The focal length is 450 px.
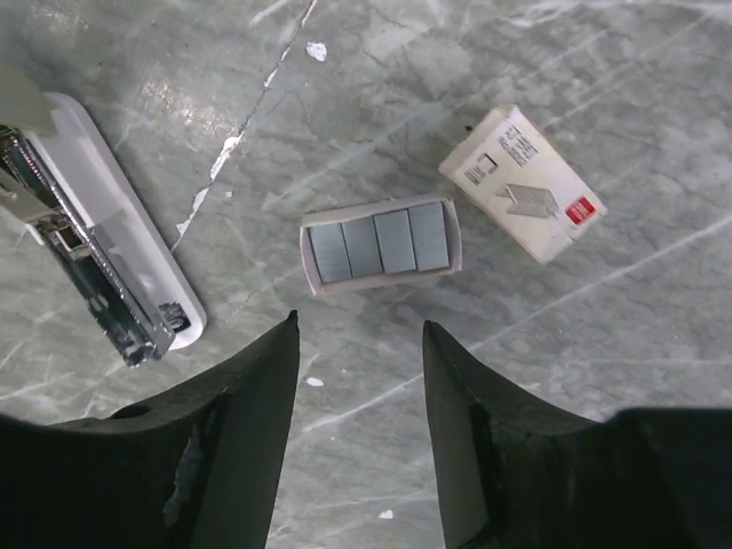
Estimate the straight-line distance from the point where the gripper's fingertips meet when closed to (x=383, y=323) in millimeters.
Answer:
53

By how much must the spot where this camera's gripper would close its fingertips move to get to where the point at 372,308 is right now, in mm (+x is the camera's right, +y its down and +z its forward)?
(5, -3, 48)

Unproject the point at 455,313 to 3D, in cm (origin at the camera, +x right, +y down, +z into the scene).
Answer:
(3.6, 1.9, 20.0)

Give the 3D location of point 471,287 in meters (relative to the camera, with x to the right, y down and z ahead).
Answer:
(0.042, 0.007, 0.195)

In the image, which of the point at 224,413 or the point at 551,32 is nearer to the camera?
the point at 224,413

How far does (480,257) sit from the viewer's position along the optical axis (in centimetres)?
18.8

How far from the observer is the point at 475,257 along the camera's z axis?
0.618 ft

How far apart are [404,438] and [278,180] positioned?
0.147 meters

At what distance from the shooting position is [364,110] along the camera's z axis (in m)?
0.160

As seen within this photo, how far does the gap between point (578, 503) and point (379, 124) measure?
0.143 m

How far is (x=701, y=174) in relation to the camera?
0.175 m

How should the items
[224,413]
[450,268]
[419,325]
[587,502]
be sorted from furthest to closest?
[419,325] > [450,268] > [224,413] > [587,502]

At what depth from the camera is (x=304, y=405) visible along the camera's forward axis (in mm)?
222

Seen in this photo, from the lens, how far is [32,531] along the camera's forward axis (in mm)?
39

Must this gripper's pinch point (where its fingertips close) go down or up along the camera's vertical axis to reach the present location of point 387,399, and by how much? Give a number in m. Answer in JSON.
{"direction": "down", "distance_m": 0.044}

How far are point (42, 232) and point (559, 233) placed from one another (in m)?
0.179

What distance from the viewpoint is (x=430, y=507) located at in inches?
10.25

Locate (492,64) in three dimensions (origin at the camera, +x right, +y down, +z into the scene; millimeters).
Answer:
(41, -72, 155)

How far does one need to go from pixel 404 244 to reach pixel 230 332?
3.52 inches

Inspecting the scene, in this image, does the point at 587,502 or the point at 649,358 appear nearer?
the point at 587,502

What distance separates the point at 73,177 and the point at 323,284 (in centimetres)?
9.4

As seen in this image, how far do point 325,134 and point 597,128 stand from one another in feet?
0.330

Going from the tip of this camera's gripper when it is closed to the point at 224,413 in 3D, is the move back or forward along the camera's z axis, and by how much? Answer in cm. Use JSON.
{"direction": "back", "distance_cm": 7.3}

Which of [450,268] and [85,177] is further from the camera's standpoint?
[450,268]

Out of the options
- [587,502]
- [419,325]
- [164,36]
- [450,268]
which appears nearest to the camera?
[587,502]

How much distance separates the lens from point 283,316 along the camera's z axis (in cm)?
19.8

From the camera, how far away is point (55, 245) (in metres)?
0.150
